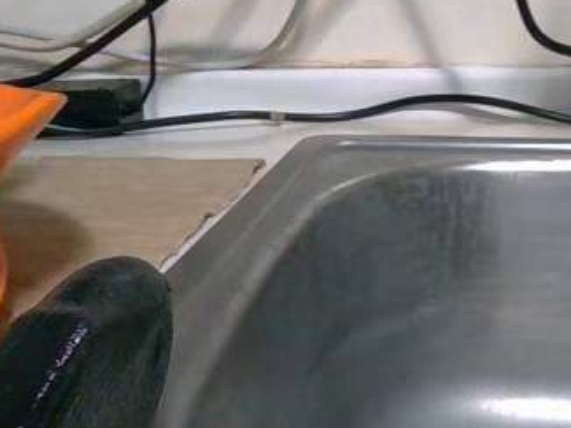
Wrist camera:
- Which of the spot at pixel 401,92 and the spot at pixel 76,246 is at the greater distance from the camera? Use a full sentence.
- From the camera's viewpoint, the farther of the spot at pixel 401,92 and the spot at pixel 76,246 is the spot at pixel 401,92.
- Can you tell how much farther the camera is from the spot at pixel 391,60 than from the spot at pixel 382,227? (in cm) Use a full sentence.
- The front-to-back separation from the spot at pixel 382,227 back to the spot at pixel 391,60 is 12.0 centimeters.
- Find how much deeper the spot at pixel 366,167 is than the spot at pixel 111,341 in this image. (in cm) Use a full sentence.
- The spot at pixel 366,167 is farther from the camera than the spot at pixel 111,341 by 31.6 centimeters.
